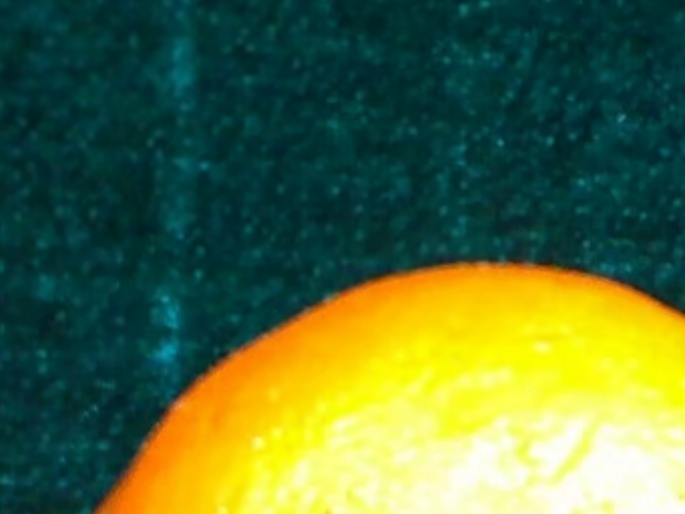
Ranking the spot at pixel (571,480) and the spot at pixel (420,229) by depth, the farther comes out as the spot at pixel (420,229).
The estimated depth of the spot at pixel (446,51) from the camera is 0.134 meters.
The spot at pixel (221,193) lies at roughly 0.133 meters from the camera.
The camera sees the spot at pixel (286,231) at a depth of 0.132 meters.
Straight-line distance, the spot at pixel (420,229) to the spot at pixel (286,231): 0.014 meters.
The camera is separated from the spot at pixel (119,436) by 0.131 meters.
